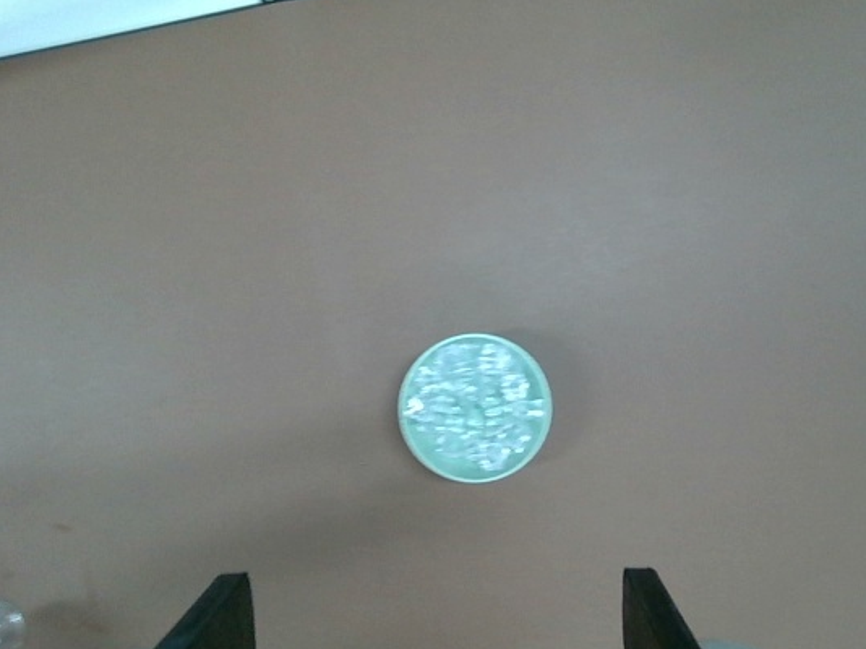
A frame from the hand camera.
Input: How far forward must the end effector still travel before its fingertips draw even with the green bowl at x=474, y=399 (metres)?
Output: 0.413 m
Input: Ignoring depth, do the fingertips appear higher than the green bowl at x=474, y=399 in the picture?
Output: no
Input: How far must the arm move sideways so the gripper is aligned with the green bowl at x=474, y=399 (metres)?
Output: 0.009 m right
